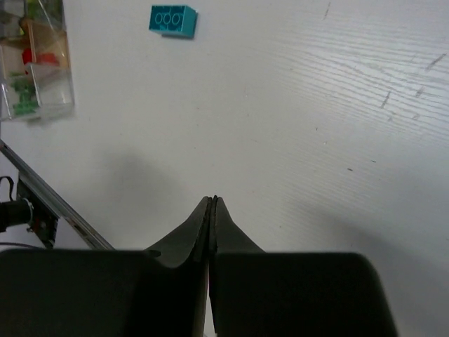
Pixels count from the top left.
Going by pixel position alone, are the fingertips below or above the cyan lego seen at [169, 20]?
Below.
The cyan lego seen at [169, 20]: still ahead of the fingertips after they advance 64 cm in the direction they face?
No.
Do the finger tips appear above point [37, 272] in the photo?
Yes.
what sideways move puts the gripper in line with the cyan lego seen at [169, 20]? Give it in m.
Left 0.067 m.
